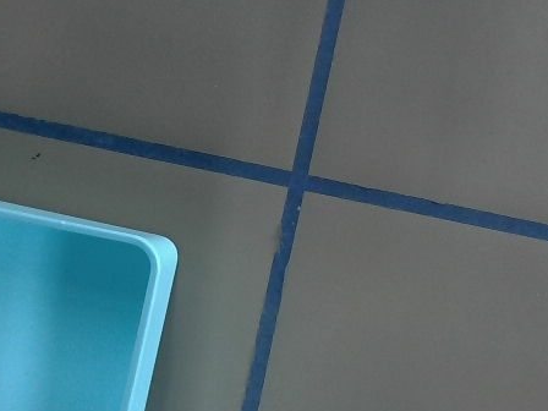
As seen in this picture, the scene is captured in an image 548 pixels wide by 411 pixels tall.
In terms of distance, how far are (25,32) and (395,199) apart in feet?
0.827

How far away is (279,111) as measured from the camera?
1.169 ft

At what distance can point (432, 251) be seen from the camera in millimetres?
356

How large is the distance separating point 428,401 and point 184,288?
172 millimetres

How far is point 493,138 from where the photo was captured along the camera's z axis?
1.165 feet

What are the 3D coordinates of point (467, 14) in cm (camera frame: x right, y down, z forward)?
(12.3, -12.2, 35.4)

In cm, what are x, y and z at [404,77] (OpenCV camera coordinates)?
(8.3, -8.1, 35.5)

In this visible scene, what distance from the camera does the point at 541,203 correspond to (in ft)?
1.166

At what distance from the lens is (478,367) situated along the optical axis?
0.356 m

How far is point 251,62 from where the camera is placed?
1.168ft

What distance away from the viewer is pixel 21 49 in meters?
0.357

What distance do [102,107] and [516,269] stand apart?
0.923 ft

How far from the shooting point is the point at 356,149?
356mm

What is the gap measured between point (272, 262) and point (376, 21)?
0.166m

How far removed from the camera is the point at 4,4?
357mm

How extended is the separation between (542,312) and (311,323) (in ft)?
0.491

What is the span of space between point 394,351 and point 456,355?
0.040m

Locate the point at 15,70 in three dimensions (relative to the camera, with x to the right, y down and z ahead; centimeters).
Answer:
(-15.9, -8.3, 35.7)
